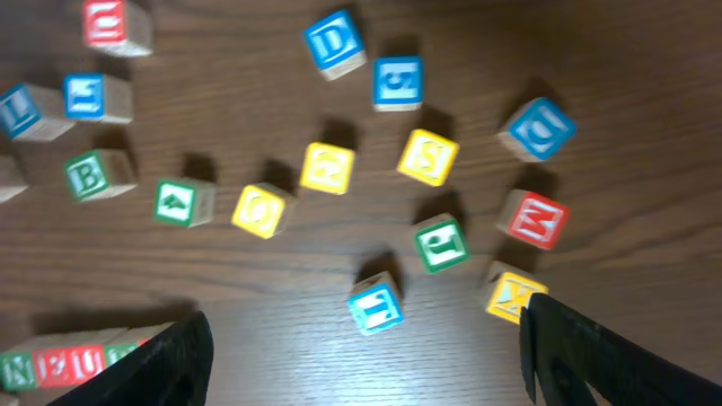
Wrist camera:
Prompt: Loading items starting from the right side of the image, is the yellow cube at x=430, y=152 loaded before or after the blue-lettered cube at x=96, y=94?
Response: before

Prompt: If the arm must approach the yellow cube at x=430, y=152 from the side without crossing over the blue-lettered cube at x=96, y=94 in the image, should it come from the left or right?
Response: right

